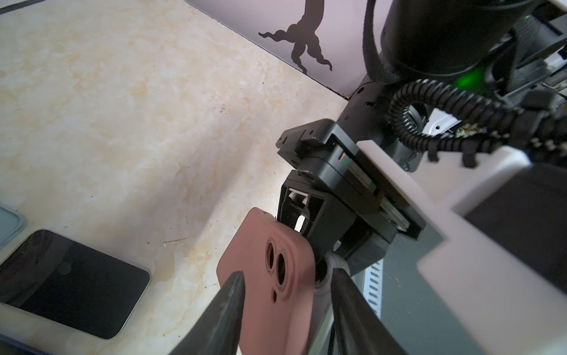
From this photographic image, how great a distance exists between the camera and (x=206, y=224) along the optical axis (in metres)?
0.317

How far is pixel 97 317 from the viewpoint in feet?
0.747

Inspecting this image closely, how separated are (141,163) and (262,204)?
211 millimetres

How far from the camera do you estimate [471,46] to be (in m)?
0.094

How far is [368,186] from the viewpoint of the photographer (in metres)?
0.109

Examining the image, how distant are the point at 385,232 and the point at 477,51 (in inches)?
3.82

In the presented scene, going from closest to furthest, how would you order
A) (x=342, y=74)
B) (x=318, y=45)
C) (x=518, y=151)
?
1. (x=518, y=151)
2. (x=318, y=45)
3. (x=342, y=74)

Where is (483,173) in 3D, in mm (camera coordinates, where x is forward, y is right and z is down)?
(61, 60, 2)

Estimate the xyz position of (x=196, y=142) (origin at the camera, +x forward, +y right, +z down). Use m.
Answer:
(0.374, -0.171, -0.046)

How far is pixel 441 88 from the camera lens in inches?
3.37

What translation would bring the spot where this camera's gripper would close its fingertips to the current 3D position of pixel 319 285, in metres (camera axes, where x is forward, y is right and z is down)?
(0.010, 0.018, 0.007)

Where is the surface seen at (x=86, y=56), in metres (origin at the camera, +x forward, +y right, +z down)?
(0.379, -0.386, -0.201)

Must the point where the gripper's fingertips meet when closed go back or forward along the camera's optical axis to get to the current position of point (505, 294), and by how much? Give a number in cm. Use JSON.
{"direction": "back", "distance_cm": 4.8}

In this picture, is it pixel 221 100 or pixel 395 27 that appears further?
pixel 221 100

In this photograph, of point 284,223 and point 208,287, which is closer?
point 284,223

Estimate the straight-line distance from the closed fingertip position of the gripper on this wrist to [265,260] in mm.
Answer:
26

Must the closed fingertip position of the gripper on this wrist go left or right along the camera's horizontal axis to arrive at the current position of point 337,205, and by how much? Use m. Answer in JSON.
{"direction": "right", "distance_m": 0.027}

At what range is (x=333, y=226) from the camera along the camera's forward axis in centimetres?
10.5

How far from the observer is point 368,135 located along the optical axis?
123 millimetres

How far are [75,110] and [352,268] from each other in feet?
1.529

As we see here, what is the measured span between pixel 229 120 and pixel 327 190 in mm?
367

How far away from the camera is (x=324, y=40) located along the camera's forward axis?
1.897ft

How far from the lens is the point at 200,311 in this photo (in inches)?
10.50

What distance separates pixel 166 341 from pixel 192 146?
26.9 centimetres

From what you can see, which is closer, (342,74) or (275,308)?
(275,308)

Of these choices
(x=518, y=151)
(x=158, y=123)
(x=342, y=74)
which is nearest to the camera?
(x=518, y=151)

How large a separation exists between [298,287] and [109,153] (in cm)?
37.6
